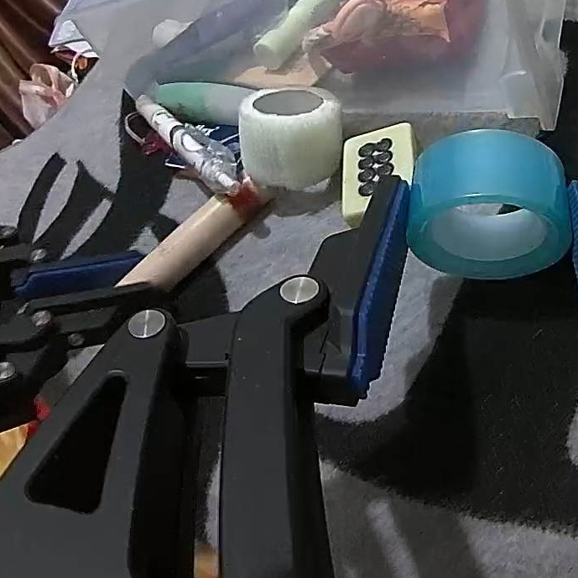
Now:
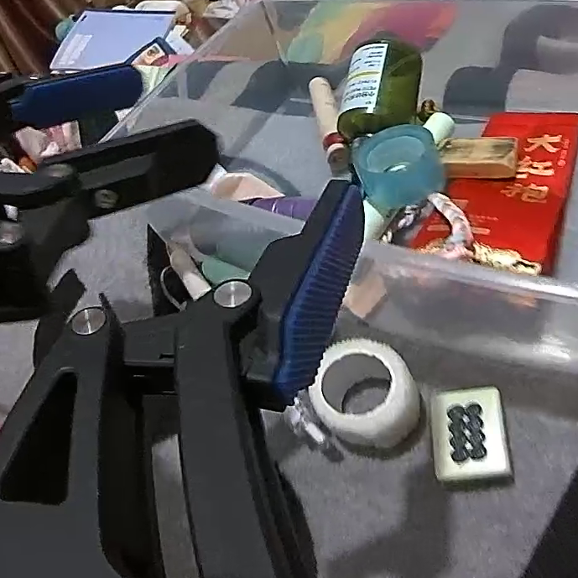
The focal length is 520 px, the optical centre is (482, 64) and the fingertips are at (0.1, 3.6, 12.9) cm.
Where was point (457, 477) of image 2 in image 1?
[363, 211]
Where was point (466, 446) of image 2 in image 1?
[373, 179]
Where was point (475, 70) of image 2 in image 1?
out of view
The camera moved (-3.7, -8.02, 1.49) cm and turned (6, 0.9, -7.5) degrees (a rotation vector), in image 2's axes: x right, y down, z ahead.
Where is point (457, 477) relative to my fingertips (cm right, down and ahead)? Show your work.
In image 1: (363, 211)
Lens distortion: too large to triangulate
Estimated depth ≈ 12.9 cm
Right of the camera ≈ -0.8 cm
Down from the camera ≈ 13.4 cm
Offset = (right, down, depth) - fingertips = (-0.8, 13.4, 12.9) - (0.1, 3.6, 12.9) = (-0.9, 9.8, 0.0) cm
Is that point where the fingertips would close? no
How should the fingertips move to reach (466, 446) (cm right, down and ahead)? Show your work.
In image 1: (373, 179)
Lens distortion: too large to triangulate
Estimated depth ≈ 13.9 cm
Right of the camera ≈ -0.6 cm
Down from the camera ≈ 12.8 cm
Offset = (right, down, depth) - fingertips = (-0.6, 12.8, 13.9) - (0.1, 3.6, 12.9) = (-0.7, 9.2, 1.0) cm
Is that point where the fingertips would close? no
